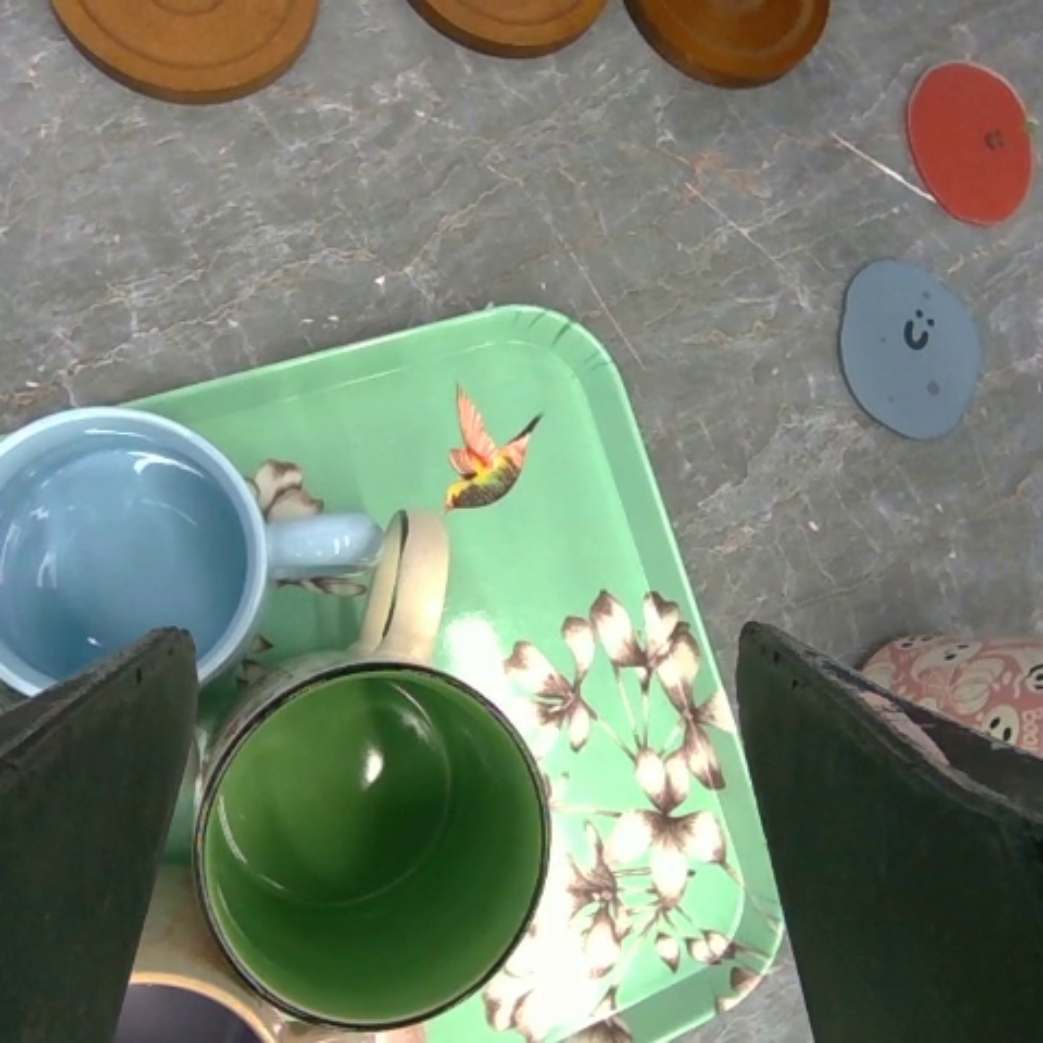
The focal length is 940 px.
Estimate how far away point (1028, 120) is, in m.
0.499
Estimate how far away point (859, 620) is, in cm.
44.3
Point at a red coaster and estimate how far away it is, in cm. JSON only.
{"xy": [968, 120], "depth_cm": 48.8}
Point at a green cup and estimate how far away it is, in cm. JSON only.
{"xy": [372, 820], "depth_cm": 36.1}
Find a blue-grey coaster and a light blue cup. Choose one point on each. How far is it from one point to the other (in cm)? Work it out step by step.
Blue-grey coaster: pixel (909, 327), depth ≈ 46.4 cm
Light blue cup: pixel (109, 542), depth ≈ 35.2 cm
Gap across the image ≈ 36.8 cm
Depth gap = 46.4 − 35.2 = 11.2 cm
Straight-line distance = √(gap across the image² + depth gap²) = √(36.8² + 11.2²) = 38.5 cm
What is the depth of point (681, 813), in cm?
40.6
